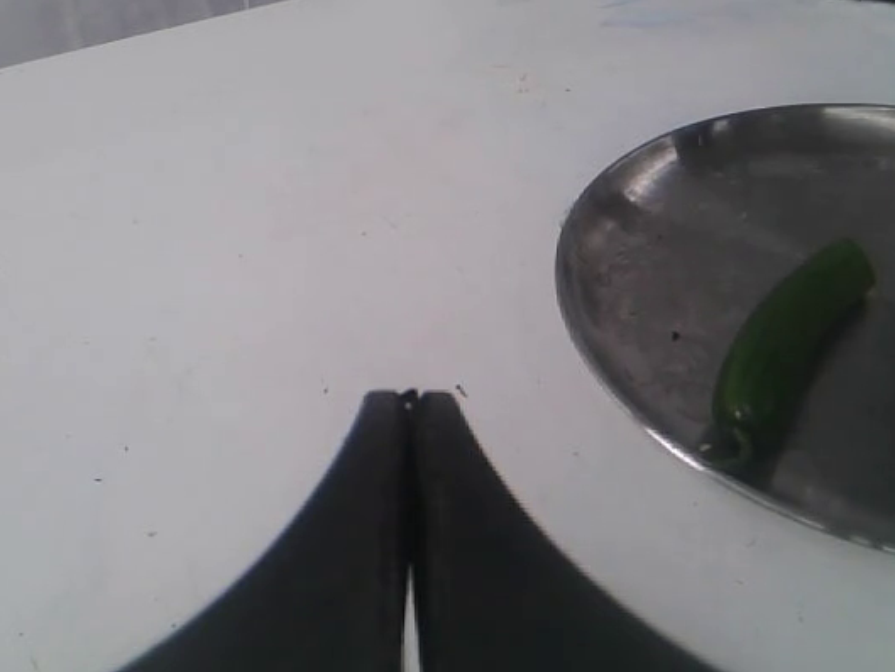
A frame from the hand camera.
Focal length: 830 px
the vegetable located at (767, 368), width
1.2 inches.

